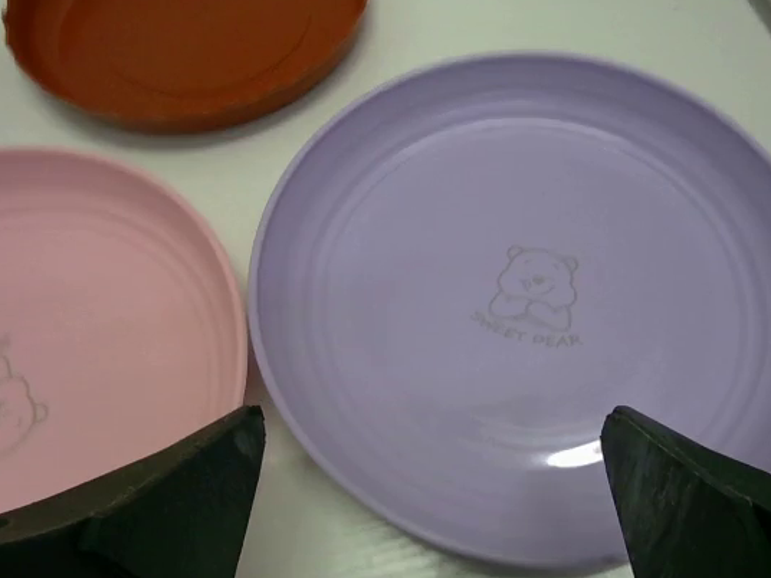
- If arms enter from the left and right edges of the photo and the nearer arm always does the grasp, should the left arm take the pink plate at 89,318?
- yes
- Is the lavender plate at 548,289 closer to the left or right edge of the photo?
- right
